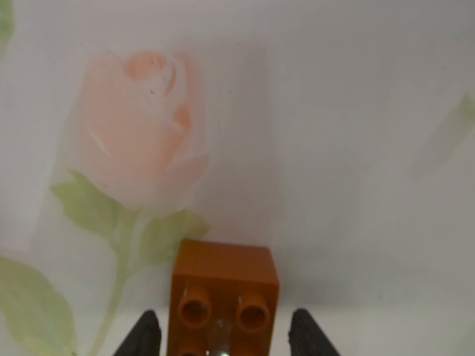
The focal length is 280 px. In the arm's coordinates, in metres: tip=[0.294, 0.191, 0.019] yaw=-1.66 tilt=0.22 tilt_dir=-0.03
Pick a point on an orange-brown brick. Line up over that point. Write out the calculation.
Orange-brown brick: at (225, 291)
Where the gripper would land: (226, 320)
Error right in the picture ≈ 0.000 m
Error up in the picture ≈ 0.016 m
Picture right, in the arm's axes = (cos(yaw), sin(yaw)) = (cos(-1.66), sin(-1.66)) = (-0.089, -0.996)
Picture up, in the arm's axes = (-sin(yaw), cos(yaw)) = (0.996, -0.089)
Move = error right × picture right + error up × picture up = 0.000 × (-0.089, -0.996) + 0.016 × (0.996, -0.089) = (0.016, -0.001) m
Goal = tip + move = (0.294, 0.191) + (0.016, -0.001) = (0.310, 0.190) m
Length of the move = √(0.016² + (-0.001)²) = 0.016 m
Lined up already (within 0.02 m)? 0.016 < 0.02, so yes
